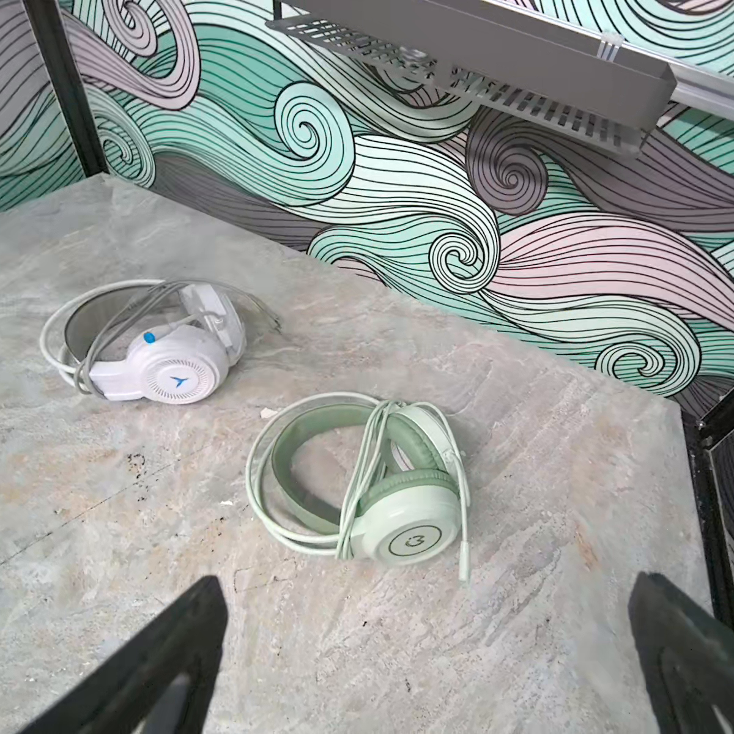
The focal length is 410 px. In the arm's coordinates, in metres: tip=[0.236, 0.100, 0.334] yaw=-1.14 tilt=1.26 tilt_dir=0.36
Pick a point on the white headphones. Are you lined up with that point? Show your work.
White headphones: pixel (155, 343)
Going straight down, the gripper lands: below the picture
Offset right in the picture ~ -0.231 m
Offset up in the picture ~ 0.288 m
Picture right, in the arm's axes = (cos(yaw), sin(yaw)) = (cos(-1.14), sin(-1.14)) = (0.418, -0.909)
Picture up, in the arm's axes = (-sin(yaw), cos(yaw)) = (0.909, 0.418)
Move = offset right * picture right + offset up * picture up = -0.231 * (0.418, -0.909) + 0.288 * (0.909, 0.418) = (0.165, 0.330) m
Goal = tip + move = (0.236, 0.100) + (0.165, 0.330) = (0.401, 0.430) m
Distance to move = sqrt(0.165**2 + 0.330**2) = 0.369 m
Lined up (within 0.02 m)? 0.369 >= 0.02, so no
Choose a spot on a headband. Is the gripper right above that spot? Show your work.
Headband: pixel (364, 484)
Going straight down, the gripper lands: below the picture
Offset right in the picture ~ 0.000 m
Offset up in the picture ~ 0.173 m
Picture right, in the arm's axes = (cos(yaw), sin(yaw)) = (cos(-1.14), sin(-1.14)) = (0.418, -0.909)
Picture up, in the arm's axes = (-sin(yaw), cos(yaw)) = (0.909, 0.418)
Move = offset right * picture right + offset up * picture up = 0.000 * (0.418, -0.909) + 0.173 * (0.909, 0.418) = (0.157, 0.072) m
Goal = tip + move = (0.236, 0.100) + (0.157, 0.072) = (0.393, 0.172) m
Distance to move = sqrt(0.157**2 + 0.072**2) = 0.173 m
Lined up (within 0.02 m)? 0.173 >= 0.02, so no
